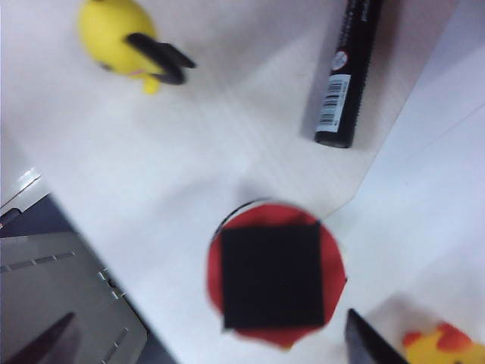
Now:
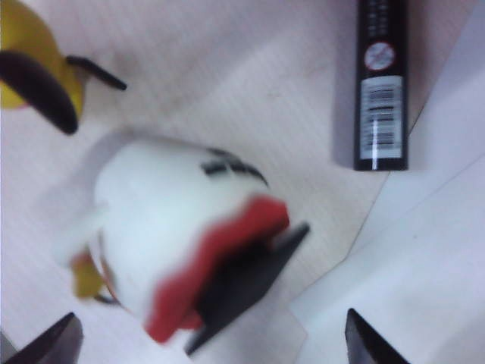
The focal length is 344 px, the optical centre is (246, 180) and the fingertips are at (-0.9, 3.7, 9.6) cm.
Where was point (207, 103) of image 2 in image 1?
[251, 79]
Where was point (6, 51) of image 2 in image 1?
[135, 32]
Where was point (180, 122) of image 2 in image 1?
[231, 94]
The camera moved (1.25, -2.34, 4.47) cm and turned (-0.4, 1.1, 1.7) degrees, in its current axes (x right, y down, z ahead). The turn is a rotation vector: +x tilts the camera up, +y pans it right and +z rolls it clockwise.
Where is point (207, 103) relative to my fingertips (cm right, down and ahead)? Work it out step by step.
In image 1: (251, 79)
Lens distortion: small
Without the rotation = (251, 79) rotated by (0.4, -1.1, -1.7) degrees = (241, 76)
Disparity in x = 241 - 207 = 34 px
Pixels from centre = 241 - 246 = -5 px
Depth = (focal length × move right - pixels from centre × move ahead) / disparity = (344 × 1.25 - (-5) × 4.47) / 34 = (430 - (-22.35)) / 34 = 452.35 / 34 = 13.3 cm
Right of the camera = (x - centre x) × depth / focal length = (207 - 246) × 13.3 / 344 = -1.5 cm
Down from the camera = (y - centre y) × depth / focal length = (103 - 180) × 13.3 / 344 = -3.0 cm
From the fingertips = (right, down, depth) - fingertips = (-1.5, -3.0, 13.3) - (-0.9, 3.7, 9.6) = (-0.6, -6.7, 3.7) cm
Would closing now pinch that exact spot? no
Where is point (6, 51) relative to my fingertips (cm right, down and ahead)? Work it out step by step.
In image 1: (135, 32)
Lens distortion: small
Without the rotation = (135, 32) rotated by (0.4, -1.1, -1.7) degrees = (123, 32)
Disparity in x = 123 - 6 = 117 px
Pixels from centre = 123 - 246 = -123 px
Depth = (focal length × move right - pixels from centre × move ahead) / disparity = (344 × 1.25 - (-123) × 4.47) / 117 = (430 - (-549.81)) / 117 = 979.81 / 117 = 8.4 cm
Right of the camera = (x - centre x) × depth / focal length = (6 - 246) × 8.4 / 344 = -5.9 cm
Down from the camera = (y - centre y) × depth / focal length = (51 - 180) × 8.4 / 344 = -3.2 cm
From the fingertips = (right, down, depth) - fingertips = (-5.9, -3.2, 8.4) - (-0.9, 3.7, 9.6) = (-5.0, -6.9, -1.2) cm
Would closing now pinch that exact spot? no
